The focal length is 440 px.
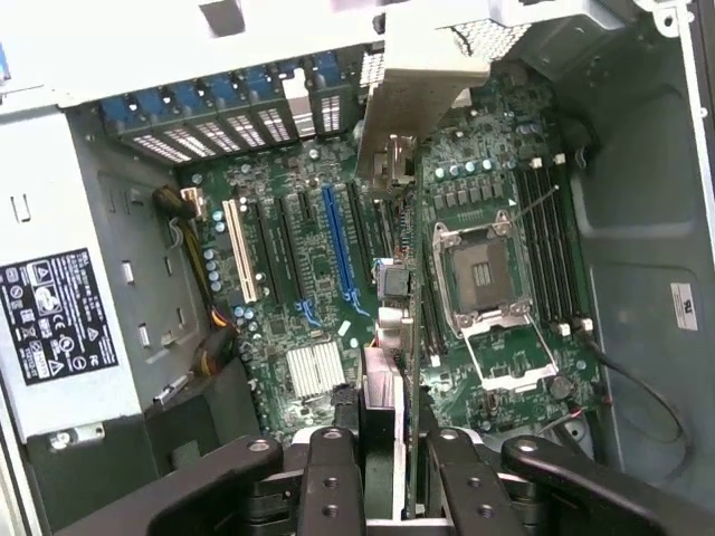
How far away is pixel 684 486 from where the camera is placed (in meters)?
0.31

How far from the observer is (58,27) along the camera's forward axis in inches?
14.35

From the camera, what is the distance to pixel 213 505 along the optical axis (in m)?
0.09

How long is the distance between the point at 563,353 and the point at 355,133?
26.4 centimetres

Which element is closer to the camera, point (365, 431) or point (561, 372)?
point (365, 431)

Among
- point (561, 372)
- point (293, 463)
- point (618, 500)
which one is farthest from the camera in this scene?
point (561, 372)

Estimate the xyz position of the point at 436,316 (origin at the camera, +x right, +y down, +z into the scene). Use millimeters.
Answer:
(69, 37, 378)

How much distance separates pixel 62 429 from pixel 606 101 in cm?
40.1

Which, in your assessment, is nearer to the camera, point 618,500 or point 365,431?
point 618,500

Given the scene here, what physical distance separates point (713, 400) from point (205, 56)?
0.36 meters

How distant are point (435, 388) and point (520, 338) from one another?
0.283 ft

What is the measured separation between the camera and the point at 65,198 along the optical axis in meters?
0.23

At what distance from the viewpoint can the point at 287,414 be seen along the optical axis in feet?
1.25

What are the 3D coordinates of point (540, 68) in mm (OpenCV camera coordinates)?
(133, -149, 316)

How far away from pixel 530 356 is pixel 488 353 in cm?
3.7

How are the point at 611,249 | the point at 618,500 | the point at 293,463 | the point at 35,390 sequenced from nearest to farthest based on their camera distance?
the point at 618,500, the point at 293,463, the point at 35,390, the point at 611,249

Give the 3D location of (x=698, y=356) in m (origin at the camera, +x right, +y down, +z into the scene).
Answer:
(0.218, 0.053, 0.276)

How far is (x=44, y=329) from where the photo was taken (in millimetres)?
228

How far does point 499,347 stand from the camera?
385 mm

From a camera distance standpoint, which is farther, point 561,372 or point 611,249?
point 561,372

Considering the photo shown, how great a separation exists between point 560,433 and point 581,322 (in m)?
0.11

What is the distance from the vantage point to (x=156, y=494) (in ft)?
0.27

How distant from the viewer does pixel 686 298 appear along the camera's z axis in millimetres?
276
